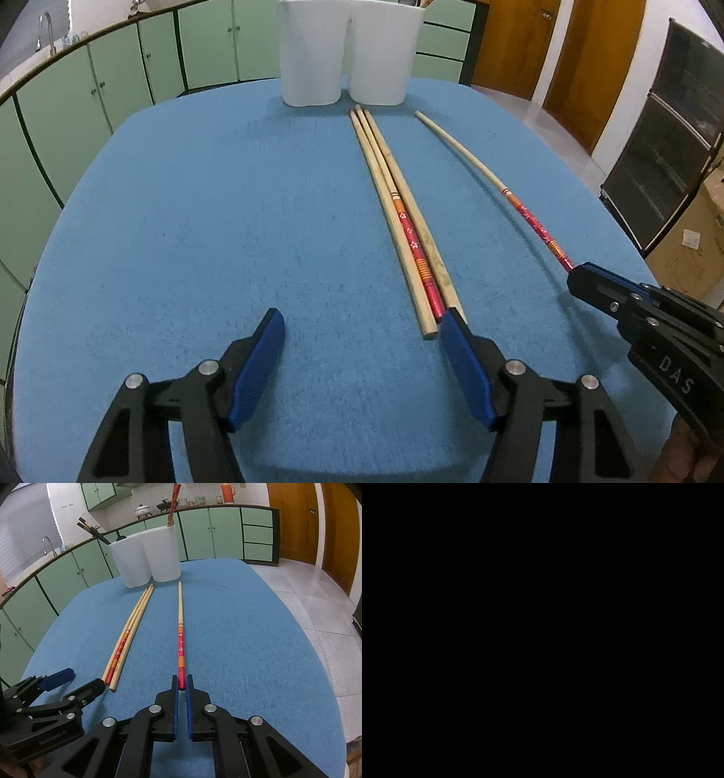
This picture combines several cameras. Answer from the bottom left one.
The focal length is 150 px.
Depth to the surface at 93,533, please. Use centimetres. 22.9 centimetres
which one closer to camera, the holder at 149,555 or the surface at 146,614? The surface at 146,614
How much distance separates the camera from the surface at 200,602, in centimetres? 23.4 centimetres
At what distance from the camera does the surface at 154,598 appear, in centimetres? 27.2 centimetres
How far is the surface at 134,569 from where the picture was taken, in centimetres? 30.5 centimetres
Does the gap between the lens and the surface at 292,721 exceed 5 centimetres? Yep
